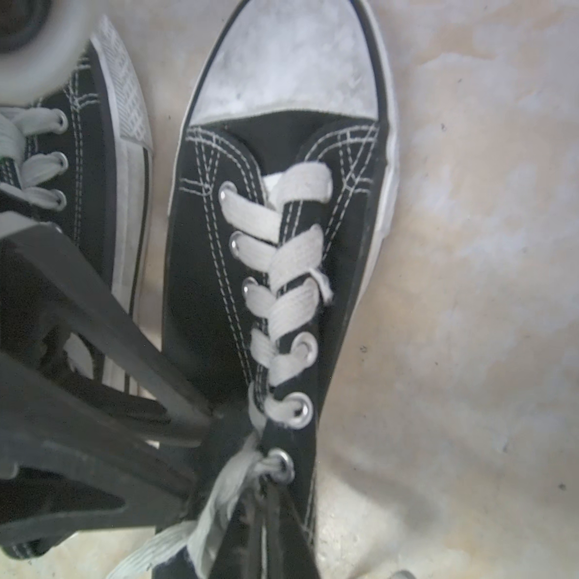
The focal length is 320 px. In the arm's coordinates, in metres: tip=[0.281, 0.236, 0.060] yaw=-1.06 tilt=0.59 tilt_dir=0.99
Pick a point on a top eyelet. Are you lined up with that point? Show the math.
Top eyelet: pixel (286, 462)
Spot straight below the gripper: (267, 487)
Offset right in the image ~ 0.006 m
Offset up in the image ~ 0.009 m
Image right, in the arm's axes = (cos(yaw), sin(yaw)) = (cos(-1.06), sin(-1.06)) = (0.489, -0.872)
Image up, in the arm's axes = (-sin(yaw), cos(yaw)) = (0.872, 0.489)
Move = offset right * image right + offset up * image up = 0.006 * (0.489, -0.872) + 0.009 * (0.872, 0.489) = (0.011, -0.001) m
Target = tip + move = (0.281, 0.236) + (0.011, -0.001) = (0.292, 0.235) m
Distance to move = sqrt(0.011**2 + (-0.001)**2) = 0.011 m
Lined up (within 0.02 m)? 0.011 < 0.02, so yes
